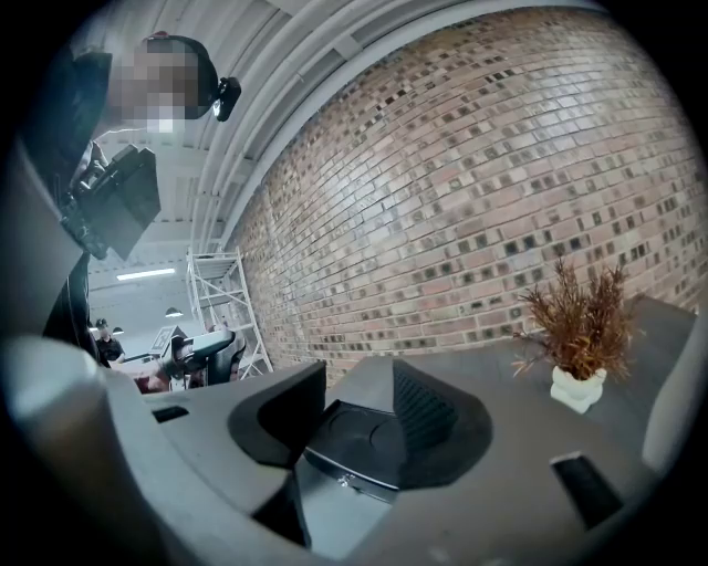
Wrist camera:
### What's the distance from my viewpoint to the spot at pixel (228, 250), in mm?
approximately 2287 mm

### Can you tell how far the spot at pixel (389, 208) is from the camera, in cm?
approximately 71.9 cm

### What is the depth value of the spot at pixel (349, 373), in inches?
approximately 24.7 in

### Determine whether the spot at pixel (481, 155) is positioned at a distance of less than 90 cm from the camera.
yes

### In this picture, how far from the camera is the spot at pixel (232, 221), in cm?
approximately 201.7 cm

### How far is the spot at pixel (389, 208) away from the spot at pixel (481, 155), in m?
approximately 0.444 m

